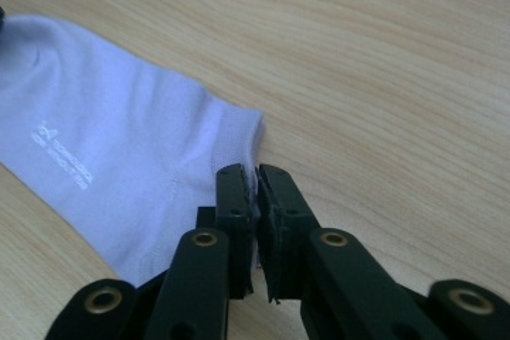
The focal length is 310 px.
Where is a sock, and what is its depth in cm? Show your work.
Position in the image: (116, 138)
Endpoints: (33, 190), (152, 64)
Size in pixels = √((152 - 33)² + (190 - 64)²) = 173 px
Physical size ≈ 8.2 cm
Distance from the camera = focal length × physical size / size in pixels = 310 × 8.2 / 173 = 14.7 cm
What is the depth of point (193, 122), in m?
0.131
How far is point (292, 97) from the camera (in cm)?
15.4
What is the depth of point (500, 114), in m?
0.143
